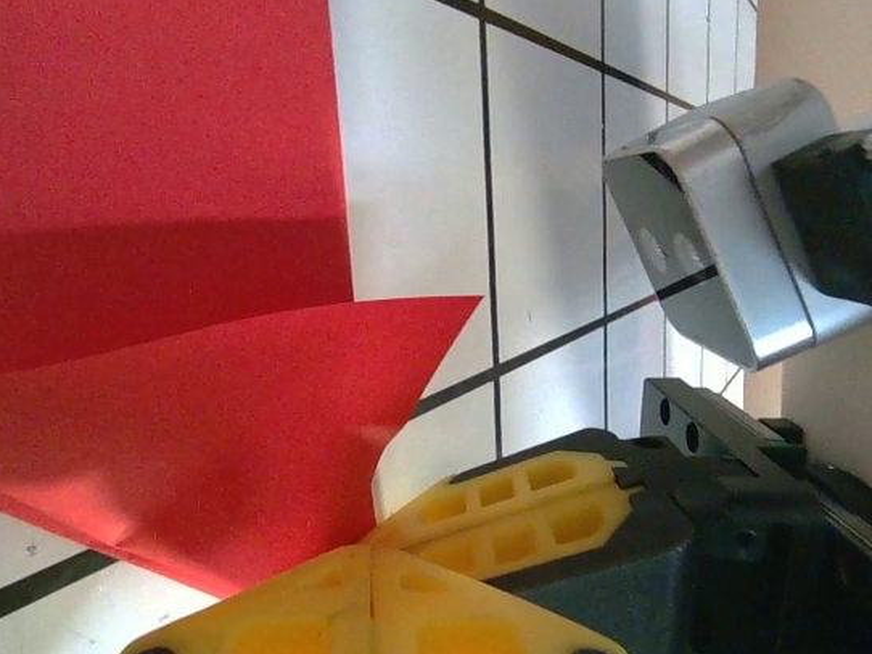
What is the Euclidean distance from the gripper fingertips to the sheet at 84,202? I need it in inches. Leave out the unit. 2.7
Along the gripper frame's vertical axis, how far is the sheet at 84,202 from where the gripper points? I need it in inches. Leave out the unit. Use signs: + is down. -2.0
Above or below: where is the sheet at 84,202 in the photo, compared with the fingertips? above
